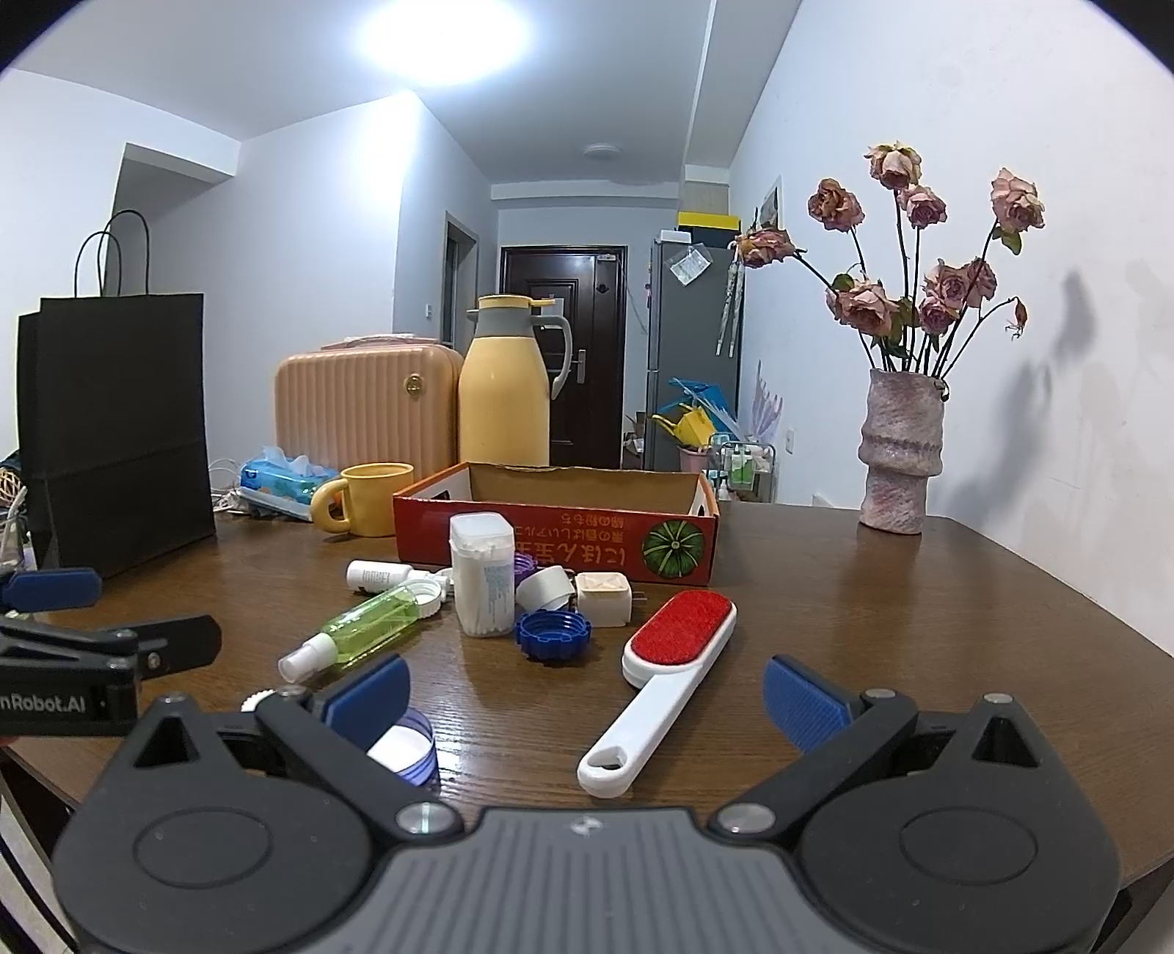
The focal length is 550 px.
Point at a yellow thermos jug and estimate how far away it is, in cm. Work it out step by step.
Location: (503, 392)
Endpoints: (460, 373), (561, 388)
Apparent size = √((561 - 460)² + (388 - 373)²) = 102 px
Physical size ≈ 15.0 cm
Distance from the camera = focal length · physical size / apparent size = 550 · 15.0 / 102 = 80.9 cm
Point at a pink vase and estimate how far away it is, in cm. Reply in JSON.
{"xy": [902, 425], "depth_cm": 67.1}
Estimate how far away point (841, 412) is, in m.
1.487
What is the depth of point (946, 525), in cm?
77.6
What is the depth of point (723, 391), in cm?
316.8
